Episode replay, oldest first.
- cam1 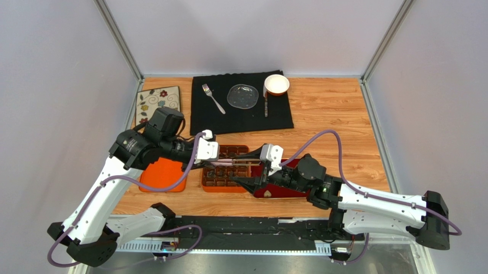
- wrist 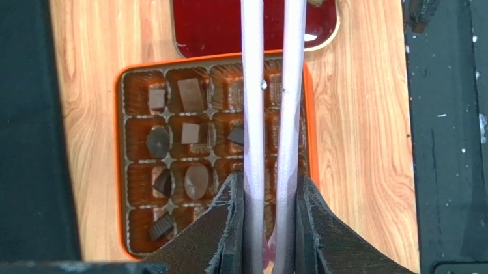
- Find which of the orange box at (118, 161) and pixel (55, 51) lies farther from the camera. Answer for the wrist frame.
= pixel (55, 51)
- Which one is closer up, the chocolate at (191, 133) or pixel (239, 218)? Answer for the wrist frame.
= pixel (239, 218)
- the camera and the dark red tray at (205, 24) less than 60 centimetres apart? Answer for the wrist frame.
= yes
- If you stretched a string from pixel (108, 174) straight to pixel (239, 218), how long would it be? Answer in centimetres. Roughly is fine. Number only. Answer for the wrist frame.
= 39
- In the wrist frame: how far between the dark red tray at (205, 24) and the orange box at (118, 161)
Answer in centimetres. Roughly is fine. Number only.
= 16
